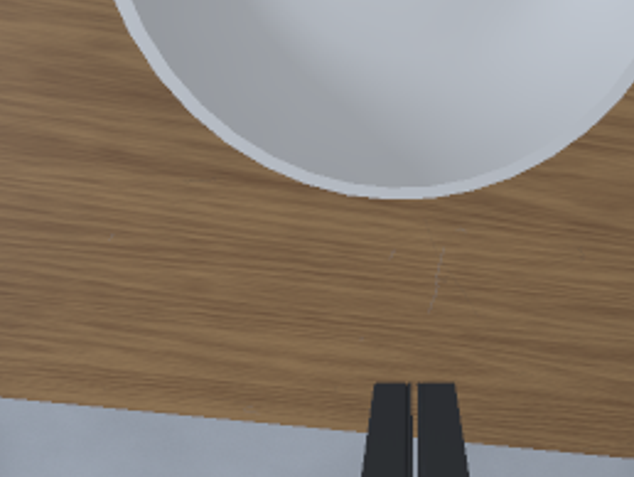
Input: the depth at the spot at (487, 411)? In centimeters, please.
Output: Looking through the camera, the spot at (487, 411) is about 23.9 centimeters away.
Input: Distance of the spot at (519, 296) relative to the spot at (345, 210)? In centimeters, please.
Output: The spot at (519, 296) lies at a distance from the spot at (345, 210) of about 5.5 centimeters.
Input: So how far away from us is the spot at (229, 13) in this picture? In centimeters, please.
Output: The distance between the lens and the spot at (229, 13) is 16.2 centimeters.
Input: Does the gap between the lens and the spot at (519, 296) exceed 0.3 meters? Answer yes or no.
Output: no
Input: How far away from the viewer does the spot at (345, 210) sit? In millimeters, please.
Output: Seen from the camera, the spot at (345, 210) lies at a depth of 198 millimeters.
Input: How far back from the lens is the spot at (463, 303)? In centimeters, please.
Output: The range from the camera to the spot at (463, 303) is 21.3 centimeters.
